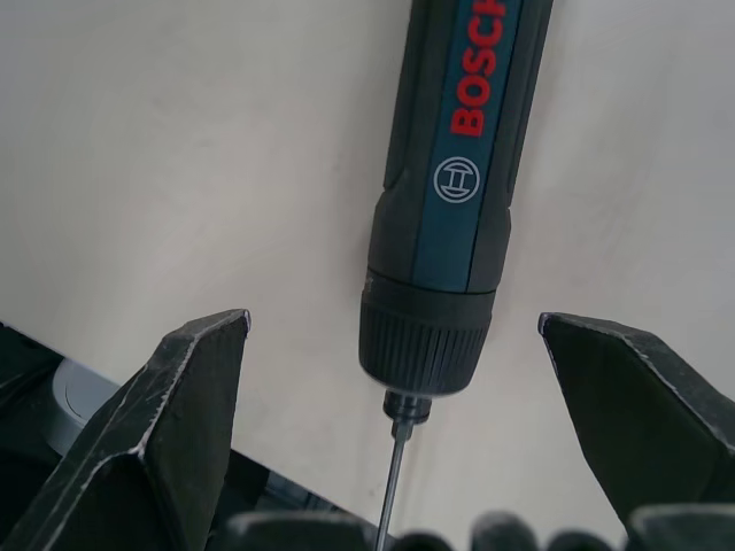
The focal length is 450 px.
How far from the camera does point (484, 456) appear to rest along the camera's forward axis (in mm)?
164

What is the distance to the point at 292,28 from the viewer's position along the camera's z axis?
0.467 feet

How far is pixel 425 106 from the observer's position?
11.5 cm

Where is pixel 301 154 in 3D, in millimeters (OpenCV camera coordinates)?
(-23, -40, 152)

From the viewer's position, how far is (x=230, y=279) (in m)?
0.165

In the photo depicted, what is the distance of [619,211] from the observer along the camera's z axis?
5.62 inches

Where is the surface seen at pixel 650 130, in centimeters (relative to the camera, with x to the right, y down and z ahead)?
(8.6, -4.3, 13.6)

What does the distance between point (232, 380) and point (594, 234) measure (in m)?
0.119

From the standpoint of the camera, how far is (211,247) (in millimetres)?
163

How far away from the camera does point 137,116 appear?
0.510ft

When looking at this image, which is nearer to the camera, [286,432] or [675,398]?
[675,398]

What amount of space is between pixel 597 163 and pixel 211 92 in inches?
5.02

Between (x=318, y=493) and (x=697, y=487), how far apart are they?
0.495 feet

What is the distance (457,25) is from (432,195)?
0.041 metres

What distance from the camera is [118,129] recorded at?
157 millimetres

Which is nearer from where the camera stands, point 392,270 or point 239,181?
point 392,270

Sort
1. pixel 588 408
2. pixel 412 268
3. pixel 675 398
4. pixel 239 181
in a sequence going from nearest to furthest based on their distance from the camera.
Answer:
pixel 675 398 → pixel 588 408 → pixel 412 268 → pixel 239 181

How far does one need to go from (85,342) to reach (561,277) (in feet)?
0.593

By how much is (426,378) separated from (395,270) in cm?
3.2

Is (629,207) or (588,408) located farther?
(629,207)

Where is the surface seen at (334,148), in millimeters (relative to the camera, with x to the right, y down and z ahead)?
(-11, -41, 150)

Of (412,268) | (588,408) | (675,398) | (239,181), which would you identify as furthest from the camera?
(239,181)

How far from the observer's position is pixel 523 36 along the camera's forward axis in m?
0.108
